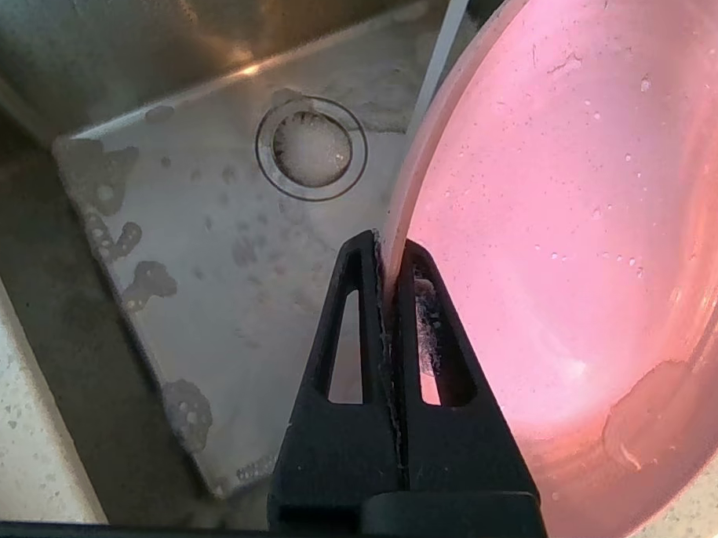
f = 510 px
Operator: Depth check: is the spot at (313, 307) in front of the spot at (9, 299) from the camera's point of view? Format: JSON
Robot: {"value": false}
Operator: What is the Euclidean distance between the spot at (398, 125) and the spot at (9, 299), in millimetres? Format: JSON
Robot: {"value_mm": 418}
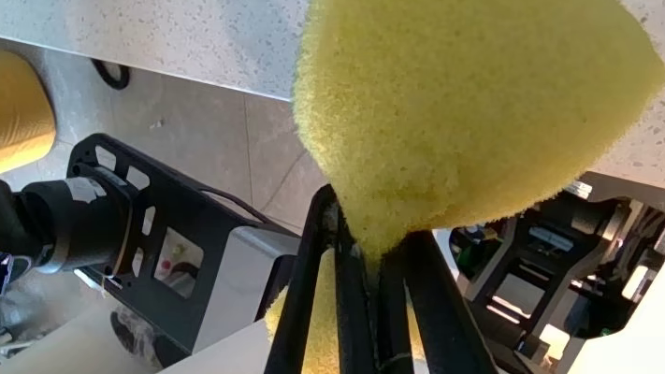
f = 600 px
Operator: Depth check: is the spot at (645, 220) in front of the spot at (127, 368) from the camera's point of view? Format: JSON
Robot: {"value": true}
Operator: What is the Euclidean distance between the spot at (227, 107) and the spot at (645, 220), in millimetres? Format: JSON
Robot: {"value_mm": 1114}
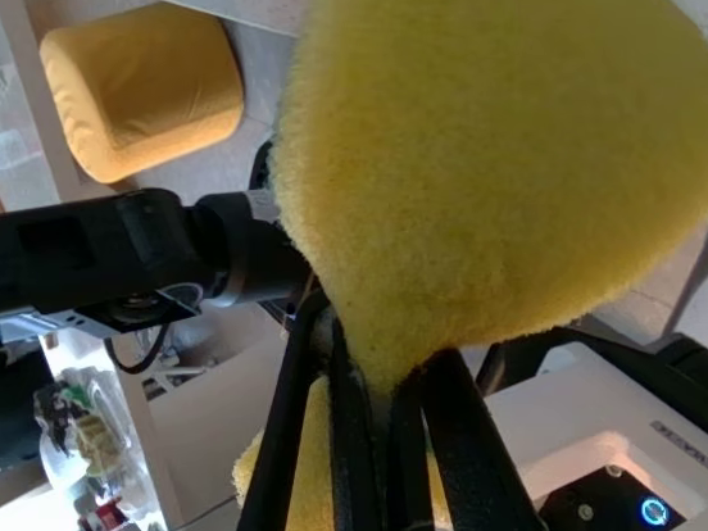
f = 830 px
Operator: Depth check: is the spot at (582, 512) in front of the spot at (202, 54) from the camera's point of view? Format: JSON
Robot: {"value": true}
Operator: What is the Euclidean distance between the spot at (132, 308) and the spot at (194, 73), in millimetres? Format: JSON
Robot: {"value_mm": 1876}
